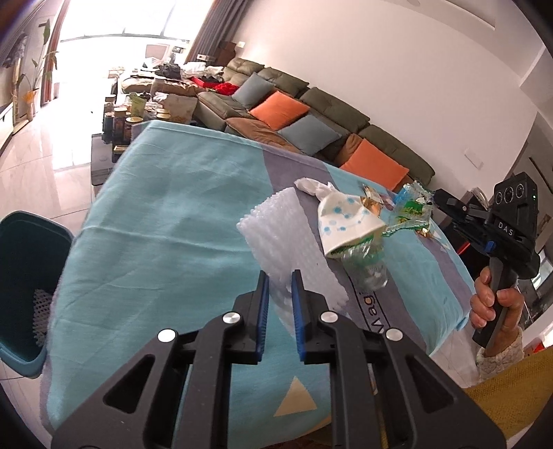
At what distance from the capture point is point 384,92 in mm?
1457

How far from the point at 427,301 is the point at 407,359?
0.338 meters

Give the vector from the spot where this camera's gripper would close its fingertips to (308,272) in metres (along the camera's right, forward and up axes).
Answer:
(0.019, 0.007, 0.002)

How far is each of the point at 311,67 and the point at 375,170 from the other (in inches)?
56.63

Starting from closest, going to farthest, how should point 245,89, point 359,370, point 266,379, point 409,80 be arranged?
point 359,370, point 266,379, point 409,80, point 245,89

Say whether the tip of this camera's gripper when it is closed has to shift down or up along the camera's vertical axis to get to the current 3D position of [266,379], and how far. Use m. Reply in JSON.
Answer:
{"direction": "down", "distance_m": 0.067}

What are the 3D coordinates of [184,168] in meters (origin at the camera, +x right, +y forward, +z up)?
(-0.115, 0.233, 0.066)

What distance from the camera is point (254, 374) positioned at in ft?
0.366

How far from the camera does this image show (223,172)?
10.39 inches

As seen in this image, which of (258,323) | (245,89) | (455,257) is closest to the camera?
(258,323)

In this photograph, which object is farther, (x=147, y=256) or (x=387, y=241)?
(x=387, y=241)

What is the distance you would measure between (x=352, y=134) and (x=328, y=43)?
1230 millimetres

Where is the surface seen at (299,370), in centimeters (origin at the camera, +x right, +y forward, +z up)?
(1.4, 12.7, -10.7)

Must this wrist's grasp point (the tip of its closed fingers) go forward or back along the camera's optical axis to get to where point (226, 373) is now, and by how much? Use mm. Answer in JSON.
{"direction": "back", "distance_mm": 77}

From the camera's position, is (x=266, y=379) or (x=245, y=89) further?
(x=245, y=89)

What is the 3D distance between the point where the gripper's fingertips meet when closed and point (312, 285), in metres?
0.024

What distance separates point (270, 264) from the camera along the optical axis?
120mm

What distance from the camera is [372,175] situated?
136.8cm

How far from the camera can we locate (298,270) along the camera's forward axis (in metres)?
0.116

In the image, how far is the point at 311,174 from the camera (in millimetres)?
398

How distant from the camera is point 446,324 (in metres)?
0.266

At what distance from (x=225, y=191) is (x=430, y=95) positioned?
1937 millimetres

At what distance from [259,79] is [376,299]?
7.623 feet

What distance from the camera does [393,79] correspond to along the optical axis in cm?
136.4

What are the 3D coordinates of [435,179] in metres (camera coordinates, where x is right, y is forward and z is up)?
(1.265, 1.361, 0.352)

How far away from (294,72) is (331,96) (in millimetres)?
705

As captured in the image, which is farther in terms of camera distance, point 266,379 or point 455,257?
point 455,257
